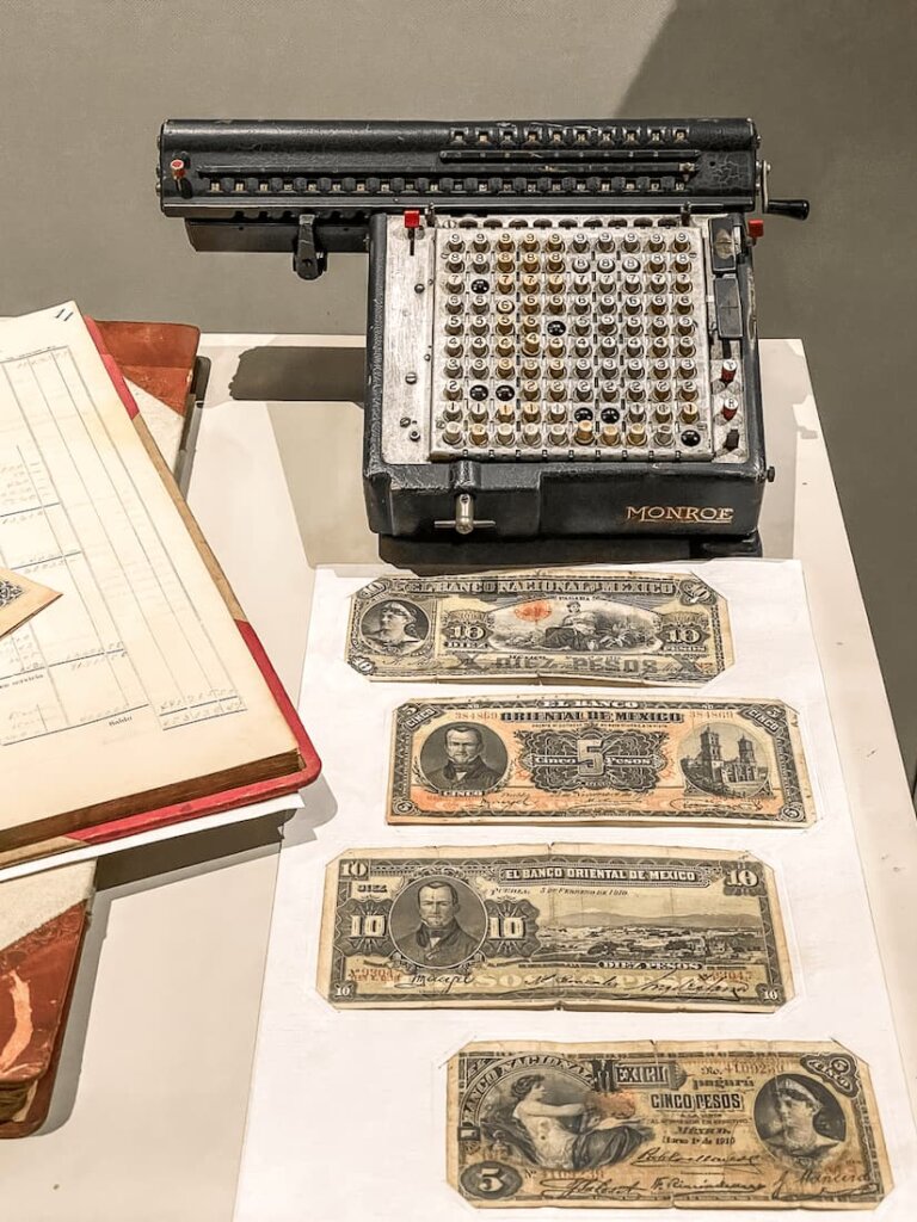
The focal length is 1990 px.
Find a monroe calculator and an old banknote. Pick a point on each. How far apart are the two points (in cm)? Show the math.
Monroe calculator: pixel (525, 310), depth ≈ 92.0 cm
Old banknote: pixel (554, 929), depth ≈ 80.5 cm
Gap across the image ≈ 26.8 cm
Depth gap = 92.0 - 80.5 = 11.5 cm
Total distance = √(gap across the image² + depth gap²) = √(26.8² + 11.5²) = 29.2 cm
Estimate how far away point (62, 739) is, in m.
0.812
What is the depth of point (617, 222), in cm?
93.7
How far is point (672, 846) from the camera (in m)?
0.828
